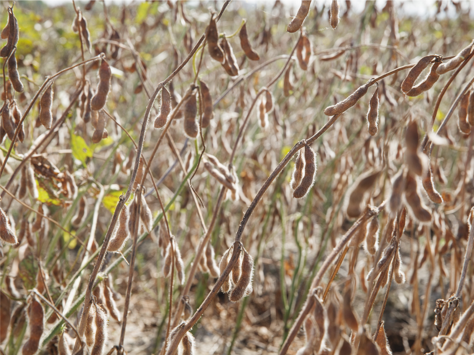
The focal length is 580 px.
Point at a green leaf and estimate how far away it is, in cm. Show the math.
Position in the image: (80, 148)
Opposite edges: (72, 133), (85, 165)
Apparent span = √((85 - 72)² + (165 - 133)²) = 35 px
Real span ≈ 4.1 cm
Distance from the camera = focal length × real span / apparent span = 580 × 4.1 / 35 = 67.9 cm
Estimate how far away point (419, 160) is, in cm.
37.8
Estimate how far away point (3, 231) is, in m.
0.514
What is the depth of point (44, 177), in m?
0.674
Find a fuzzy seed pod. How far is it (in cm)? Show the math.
Position in the image: (307, 173)
Opposite edges: (301, 198), (312, 148)
Apparent span = √((312 - 301)² + (198 - 148)²) = 51 px
Real span ≈ 4.2 cm
Distance from the camera = focal length × real span / apparent span = 580 × 4.2 / 51 = 47.8 cm
